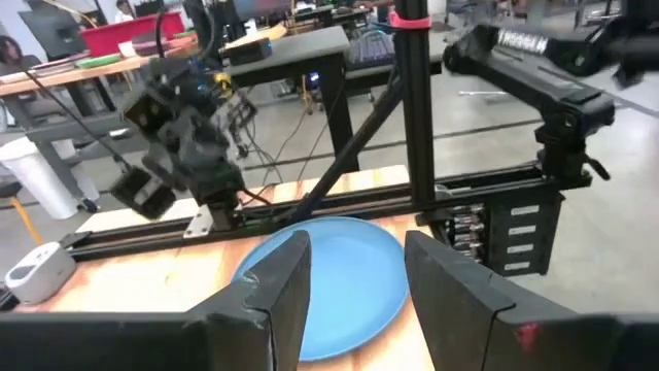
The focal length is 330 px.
**What forward advance puts the fingertips level with the blue plate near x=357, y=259?**
35.9 cm.

**Is moving up or moving down in the wrist cam view what aims the gripper at the blue plate?**
Down.

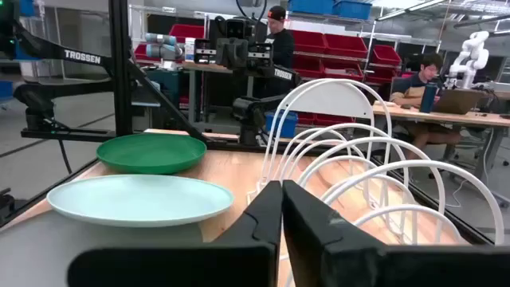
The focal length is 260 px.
**What forward advance puts the fingertips level with the pale light blue plate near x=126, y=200?**
28.4 cm.

**Is moving up or moving down in the wrist cam view what aims the gripper at the pale light blue plate?**
Down.

